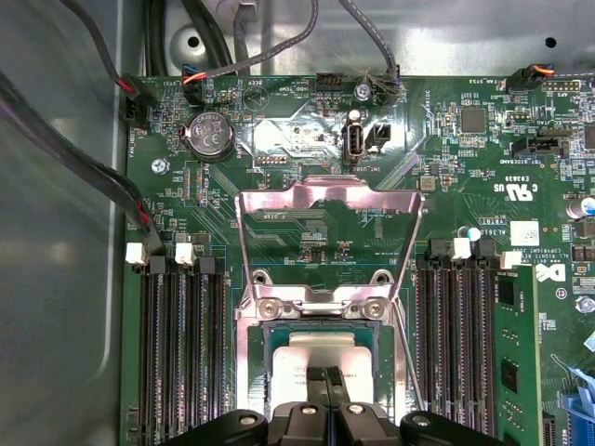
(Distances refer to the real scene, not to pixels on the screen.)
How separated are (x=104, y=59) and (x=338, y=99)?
0.10 metres

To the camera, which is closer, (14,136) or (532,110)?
(14,136)

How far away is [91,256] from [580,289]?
0.21 metres

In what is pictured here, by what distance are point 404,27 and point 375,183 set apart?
88 millimetres

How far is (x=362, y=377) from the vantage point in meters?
0.16

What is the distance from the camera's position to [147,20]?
7.46 inches

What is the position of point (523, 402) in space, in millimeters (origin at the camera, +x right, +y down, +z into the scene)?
(87, 68, 140)

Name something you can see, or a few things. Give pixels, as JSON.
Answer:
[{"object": "cpu cover", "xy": [325, 197]}]

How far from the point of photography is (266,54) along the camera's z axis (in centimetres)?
15.3

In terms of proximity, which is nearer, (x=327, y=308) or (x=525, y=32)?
(x=327, y=308)

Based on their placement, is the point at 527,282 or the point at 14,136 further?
the point at 527,282

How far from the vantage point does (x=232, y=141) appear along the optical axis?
0.551ft

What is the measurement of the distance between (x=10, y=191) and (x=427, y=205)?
0.513 ft

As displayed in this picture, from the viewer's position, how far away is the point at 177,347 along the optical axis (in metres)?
0.16

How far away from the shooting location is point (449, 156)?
0.559 ft

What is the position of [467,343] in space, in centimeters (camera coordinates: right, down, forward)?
(7.5, 5.1, 16.1)

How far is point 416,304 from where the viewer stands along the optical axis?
16.4 cm

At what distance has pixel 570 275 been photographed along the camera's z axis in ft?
0.55
